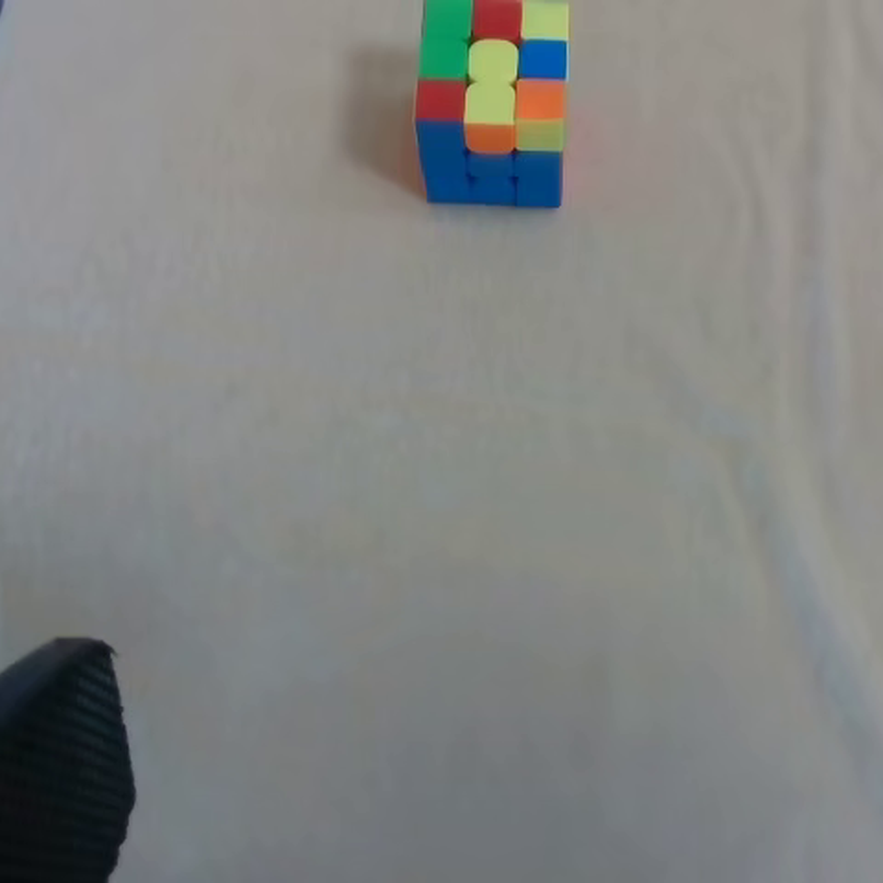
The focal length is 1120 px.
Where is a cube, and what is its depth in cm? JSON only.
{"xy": [493, 63], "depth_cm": 42.4}
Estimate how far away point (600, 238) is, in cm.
46.3
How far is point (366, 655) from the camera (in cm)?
40.0
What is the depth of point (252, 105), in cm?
48.2
